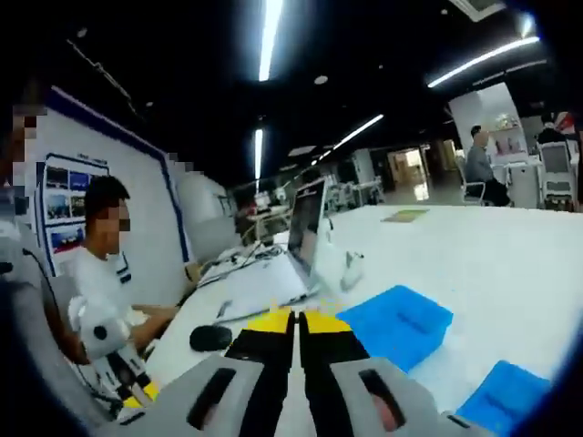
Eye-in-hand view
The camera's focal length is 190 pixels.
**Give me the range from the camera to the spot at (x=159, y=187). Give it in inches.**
The spot at (x=159, y=187) sits about 103.0 inches away.

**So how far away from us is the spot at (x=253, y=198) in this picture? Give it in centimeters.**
The depth is 569.4 centimeters.

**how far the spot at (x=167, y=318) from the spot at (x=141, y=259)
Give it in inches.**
Straight line: 71.0 inches.

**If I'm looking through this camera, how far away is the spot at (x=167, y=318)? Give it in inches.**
Approximately 20.2 inches.

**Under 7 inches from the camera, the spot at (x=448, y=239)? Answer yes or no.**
no

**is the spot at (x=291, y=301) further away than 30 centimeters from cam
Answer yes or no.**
yes

